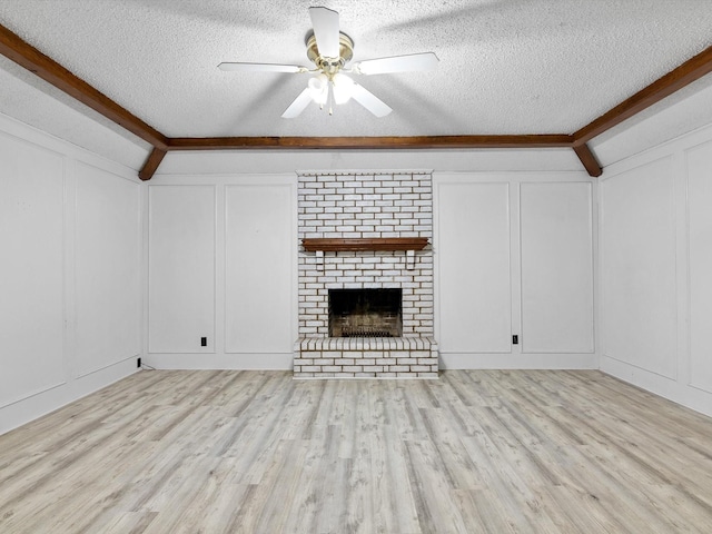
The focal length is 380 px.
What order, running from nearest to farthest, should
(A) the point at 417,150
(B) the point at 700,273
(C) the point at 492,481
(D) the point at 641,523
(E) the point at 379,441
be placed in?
(D) the point at 641,523, (C) the point at 492,481, (E) the point at 379,441, (B) the point at 700,273, (A) the point at 417,150

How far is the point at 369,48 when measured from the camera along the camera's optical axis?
2287 millimetres

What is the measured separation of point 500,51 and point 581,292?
120 inches

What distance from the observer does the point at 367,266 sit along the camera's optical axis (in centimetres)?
441

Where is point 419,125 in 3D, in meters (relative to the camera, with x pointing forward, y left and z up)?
(3.54, -0.60, 1.33)

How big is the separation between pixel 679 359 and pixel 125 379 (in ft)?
17.2

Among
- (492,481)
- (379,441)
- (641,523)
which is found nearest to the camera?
(641,523)

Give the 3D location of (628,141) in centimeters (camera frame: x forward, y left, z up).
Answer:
(358, -259, 119)

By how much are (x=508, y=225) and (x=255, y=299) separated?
3.07m

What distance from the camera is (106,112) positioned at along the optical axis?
300cm

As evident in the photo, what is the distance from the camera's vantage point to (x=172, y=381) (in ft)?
12.7

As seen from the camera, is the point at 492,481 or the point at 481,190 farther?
the point at 481,190

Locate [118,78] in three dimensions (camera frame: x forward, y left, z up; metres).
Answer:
(2.64, 1.67, 1.32)

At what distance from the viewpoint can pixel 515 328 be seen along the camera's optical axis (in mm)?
4309

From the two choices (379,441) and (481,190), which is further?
(481,190)

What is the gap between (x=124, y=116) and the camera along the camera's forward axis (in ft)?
10.3

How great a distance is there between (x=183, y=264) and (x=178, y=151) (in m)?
1.26

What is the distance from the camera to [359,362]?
3.97 metres

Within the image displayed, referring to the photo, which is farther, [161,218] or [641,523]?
[161,218]

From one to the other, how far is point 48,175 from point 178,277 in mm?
1631

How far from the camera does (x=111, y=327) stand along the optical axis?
3.85m

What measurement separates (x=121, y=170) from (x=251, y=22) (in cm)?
275

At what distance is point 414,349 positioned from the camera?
3.98 meters
